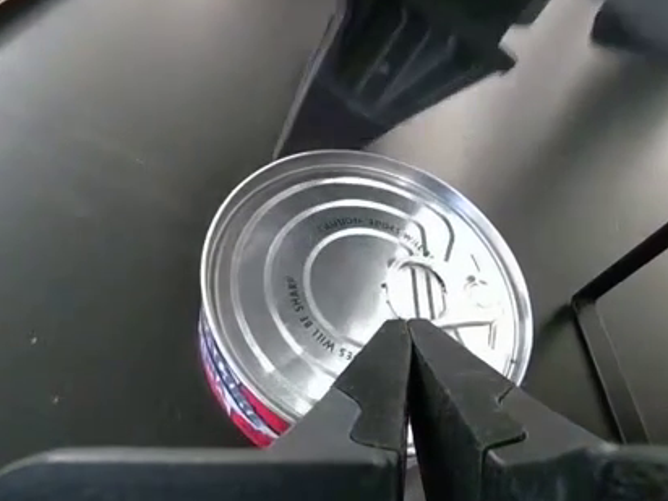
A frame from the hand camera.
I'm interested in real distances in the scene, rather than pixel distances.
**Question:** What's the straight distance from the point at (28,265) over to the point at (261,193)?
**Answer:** 66 mm

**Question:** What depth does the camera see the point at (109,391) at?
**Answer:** 130 mm

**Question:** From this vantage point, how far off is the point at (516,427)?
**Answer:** 61 mm

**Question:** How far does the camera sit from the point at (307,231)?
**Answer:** 131 mm

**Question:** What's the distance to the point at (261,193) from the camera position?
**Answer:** 131 mm

